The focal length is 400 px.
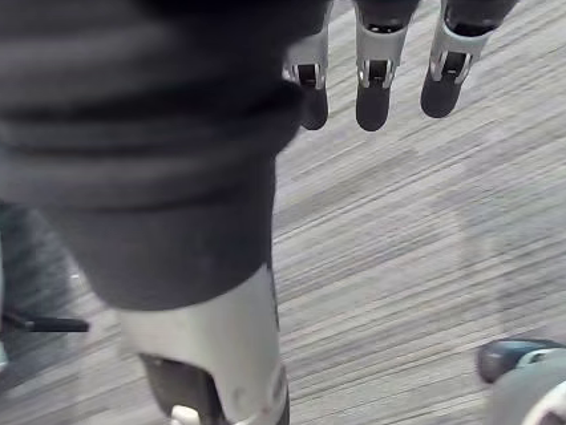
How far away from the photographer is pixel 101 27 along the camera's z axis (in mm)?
43

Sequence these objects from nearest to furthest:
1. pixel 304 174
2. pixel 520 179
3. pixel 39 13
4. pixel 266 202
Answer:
pixel 39 13 < pixel 266 202 < pixel 520 179 < pixel 304 174

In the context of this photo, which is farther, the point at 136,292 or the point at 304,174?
the point at 304,174

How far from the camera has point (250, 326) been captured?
0.068m

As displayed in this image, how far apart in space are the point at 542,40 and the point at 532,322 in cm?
39.3

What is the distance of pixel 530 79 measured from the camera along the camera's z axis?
0.539 m

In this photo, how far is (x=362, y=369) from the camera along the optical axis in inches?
22.26

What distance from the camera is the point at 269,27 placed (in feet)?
0.162

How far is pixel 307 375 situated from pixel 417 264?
23.6 cm

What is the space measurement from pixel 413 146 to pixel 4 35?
1.985 feet

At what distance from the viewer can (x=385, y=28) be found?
13.4 centimetres

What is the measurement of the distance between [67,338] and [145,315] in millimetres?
974

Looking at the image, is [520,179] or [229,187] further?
[520,179]

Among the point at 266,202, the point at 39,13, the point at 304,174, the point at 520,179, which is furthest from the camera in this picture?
the point at 304,174

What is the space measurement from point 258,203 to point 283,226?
620 millimetres

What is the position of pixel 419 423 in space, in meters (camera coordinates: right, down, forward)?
(0.181, 0.280, 0.514)

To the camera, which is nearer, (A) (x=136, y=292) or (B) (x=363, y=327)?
(A) (x=136, y=292)

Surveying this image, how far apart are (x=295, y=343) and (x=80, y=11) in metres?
0.627

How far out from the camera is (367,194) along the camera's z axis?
0.617 metres

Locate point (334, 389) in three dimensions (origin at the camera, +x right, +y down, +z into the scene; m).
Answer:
(0.075, 0.259, 0.579)

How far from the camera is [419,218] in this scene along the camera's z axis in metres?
0.570

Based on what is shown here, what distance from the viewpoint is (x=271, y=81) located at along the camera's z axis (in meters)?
0.054

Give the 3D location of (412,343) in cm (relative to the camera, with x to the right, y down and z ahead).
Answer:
(17.9, 18.1, 53.8)
